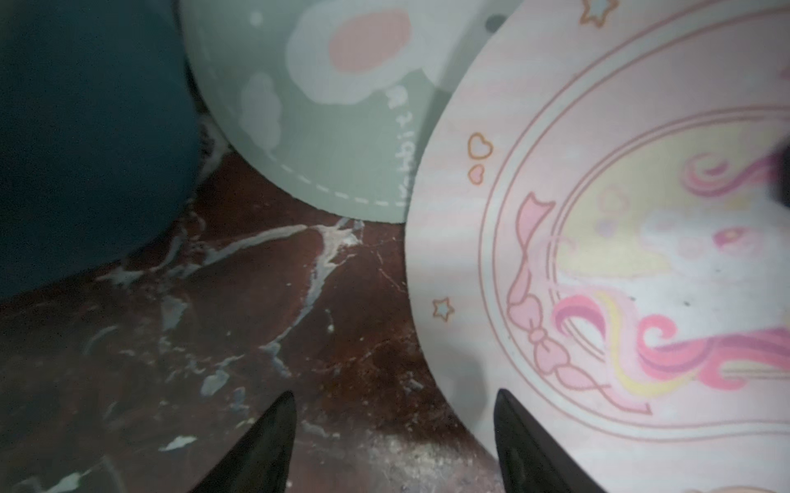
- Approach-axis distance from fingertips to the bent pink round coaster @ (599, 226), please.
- Roughly 2.5 cm.
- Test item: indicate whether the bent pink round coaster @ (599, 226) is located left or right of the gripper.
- Right.
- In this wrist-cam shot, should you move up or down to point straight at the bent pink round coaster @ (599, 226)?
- Up.
